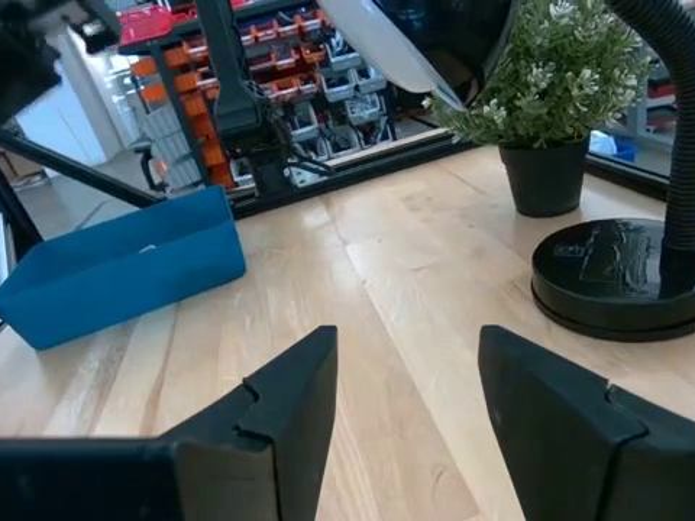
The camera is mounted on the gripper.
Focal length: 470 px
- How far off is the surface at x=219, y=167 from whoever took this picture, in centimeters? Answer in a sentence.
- The surface at x=219, y=167 sits about 260.5 centimetres away.
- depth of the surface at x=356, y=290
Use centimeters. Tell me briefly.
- Roughly 43.9 centimetres.
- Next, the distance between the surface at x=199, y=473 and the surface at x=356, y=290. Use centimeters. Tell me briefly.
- About 40.1 centimetres apart.
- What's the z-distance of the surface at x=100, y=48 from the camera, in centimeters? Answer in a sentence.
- The surface at x=100, y=48 sits about 31.5 centimetres away.
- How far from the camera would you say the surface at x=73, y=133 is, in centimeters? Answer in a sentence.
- It's 474.6 centimetres away.
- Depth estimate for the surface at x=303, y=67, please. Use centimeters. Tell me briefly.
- About 216.7 centimetres from the camera.
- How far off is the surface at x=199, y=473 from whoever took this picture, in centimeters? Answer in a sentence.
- Its depth is about 3.8 centimetres.
